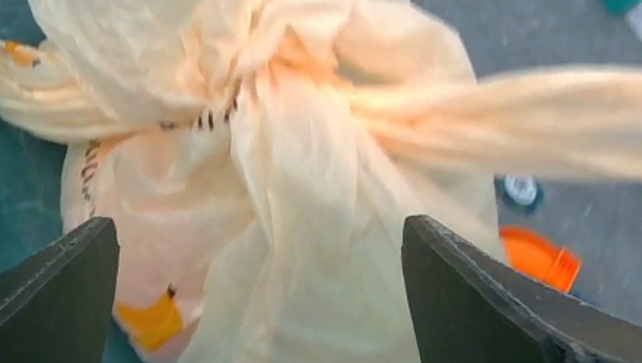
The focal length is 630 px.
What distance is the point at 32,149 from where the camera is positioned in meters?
0.328

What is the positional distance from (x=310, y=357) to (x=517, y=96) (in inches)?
4.25

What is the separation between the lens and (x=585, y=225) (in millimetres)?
477

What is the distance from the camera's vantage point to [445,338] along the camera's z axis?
0.119m

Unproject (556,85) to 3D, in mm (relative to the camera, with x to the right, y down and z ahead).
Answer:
(67, -28, 186)

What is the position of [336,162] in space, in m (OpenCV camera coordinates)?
(0.004, -0.006, 0.198)

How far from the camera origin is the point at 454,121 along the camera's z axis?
209 mm

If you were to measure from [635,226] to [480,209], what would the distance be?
309 millimetres

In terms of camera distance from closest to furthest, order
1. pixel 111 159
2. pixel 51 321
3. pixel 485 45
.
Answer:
1. pixel 51 321
2. pixel 111 159
3. pixel 485 45

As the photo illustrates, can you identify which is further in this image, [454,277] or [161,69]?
[161,69]

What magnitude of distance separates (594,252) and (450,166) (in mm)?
297

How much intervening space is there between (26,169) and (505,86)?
0.247 m

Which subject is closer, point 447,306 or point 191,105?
point 447,306

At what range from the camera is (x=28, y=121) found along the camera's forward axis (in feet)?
0.919

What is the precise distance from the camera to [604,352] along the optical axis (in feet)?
0.242

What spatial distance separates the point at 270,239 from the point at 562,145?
9.3 cm

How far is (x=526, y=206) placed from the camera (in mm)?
460

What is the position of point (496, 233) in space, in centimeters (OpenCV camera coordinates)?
(6.9, 2.0, 25.6)

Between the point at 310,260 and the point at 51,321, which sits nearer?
the point at 51,321

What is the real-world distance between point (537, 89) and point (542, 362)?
0.415 feet

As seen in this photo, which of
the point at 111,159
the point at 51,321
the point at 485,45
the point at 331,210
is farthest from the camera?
the point at 485,45

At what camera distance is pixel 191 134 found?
0.220 meters

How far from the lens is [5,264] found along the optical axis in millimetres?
294
